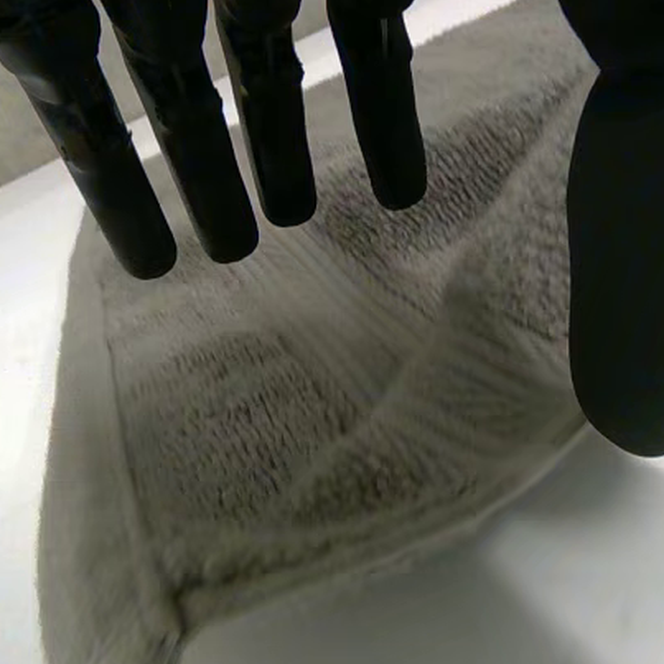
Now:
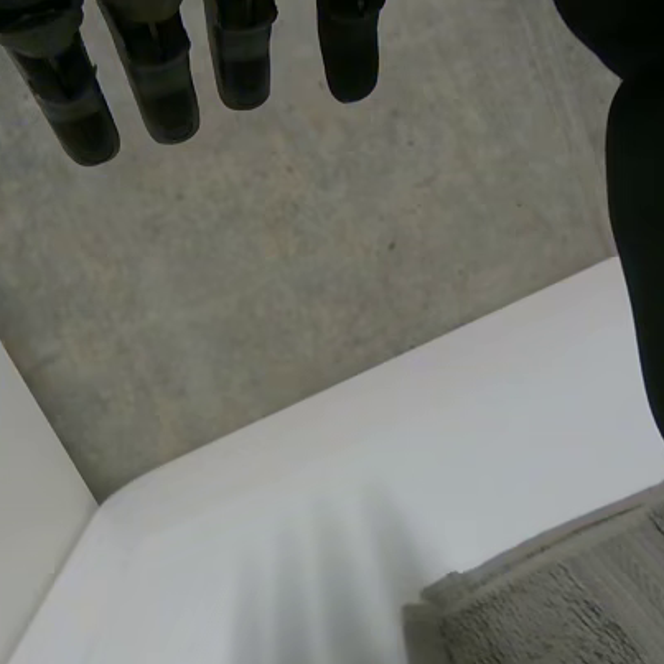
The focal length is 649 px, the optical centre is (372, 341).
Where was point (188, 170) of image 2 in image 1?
out of view
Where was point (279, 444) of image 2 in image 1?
out of view
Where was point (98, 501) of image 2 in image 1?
out of view
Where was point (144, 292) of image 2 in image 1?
out of view
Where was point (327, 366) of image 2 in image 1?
[6, 158]
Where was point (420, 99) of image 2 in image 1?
out of view
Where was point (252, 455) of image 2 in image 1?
out of view
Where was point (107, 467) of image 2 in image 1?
out of view
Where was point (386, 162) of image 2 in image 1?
out of view
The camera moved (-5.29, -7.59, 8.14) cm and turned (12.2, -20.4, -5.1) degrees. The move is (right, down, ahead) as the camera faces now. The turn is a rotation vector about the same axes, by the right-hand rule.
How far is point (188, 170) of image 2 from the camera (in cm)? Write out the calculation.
In image 1: out of view, so can't triangulate
Estimated depth ≈ 57.4 cm
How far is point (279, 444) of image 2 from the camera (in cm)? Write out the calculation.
In image 1: out of view, so can't triangulate
Estimated depth ≈ 55.1 cm
